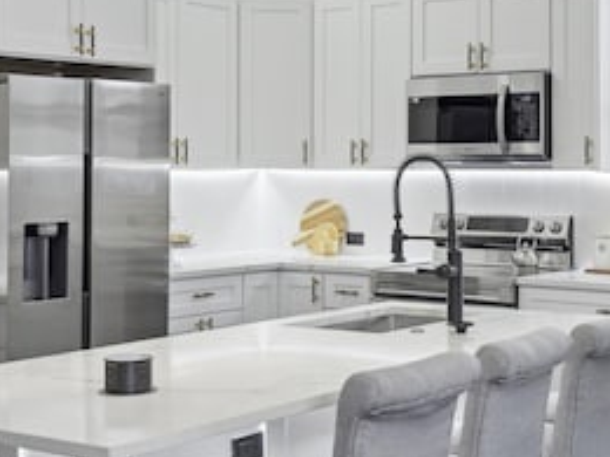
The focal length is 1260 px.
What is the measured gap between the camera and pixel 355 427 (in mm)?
2584

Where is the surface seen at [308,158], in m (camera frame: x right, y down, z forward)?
(0.02, -0.38, 6.86)

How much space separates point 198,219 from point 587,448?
3829 millimetres

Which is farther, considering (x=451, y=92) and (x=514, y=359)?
(x=451, y=92)

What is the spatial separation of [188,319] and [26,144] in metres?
1.44

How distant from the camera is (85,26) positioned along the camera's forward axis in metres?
5.54

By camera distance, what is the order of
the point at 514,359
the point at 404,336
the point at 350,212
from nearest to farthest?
the point at 514,359
the point at 404,336
the point at 350,212

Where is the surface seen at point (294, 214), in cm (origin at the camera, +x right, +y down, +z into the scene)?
(-6, -8, 731)

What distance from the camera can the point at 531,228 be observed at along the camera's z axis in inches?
250

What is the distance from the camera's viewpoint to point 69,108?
5268 mm

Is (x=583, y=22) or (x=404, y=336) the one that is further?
(x=583, y=22)

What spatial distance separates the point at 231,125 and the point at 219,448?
3823 millimetres

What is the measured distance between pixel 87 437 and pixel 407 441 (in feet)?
2.24

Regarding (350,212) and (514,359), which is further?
(350,212)

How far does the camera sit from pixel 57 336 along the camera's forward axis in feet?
17.4

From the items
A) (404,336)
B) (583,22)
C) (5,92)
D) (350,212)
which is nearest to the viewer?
(404,336)

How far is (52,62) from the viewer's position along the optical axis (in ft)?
18.2

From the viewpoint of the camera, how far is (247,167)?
6725mm

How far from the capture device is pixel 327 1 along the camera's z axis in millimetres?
6811

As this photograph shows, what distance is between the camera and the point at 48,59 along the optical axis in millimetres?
5394

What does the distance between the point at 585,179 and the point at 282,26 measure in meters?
1.82

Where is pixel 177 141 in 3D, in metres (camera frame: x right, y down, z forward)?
(-0.65, -0.44, 6.43)

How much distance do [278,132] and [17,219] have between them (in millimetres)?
2073
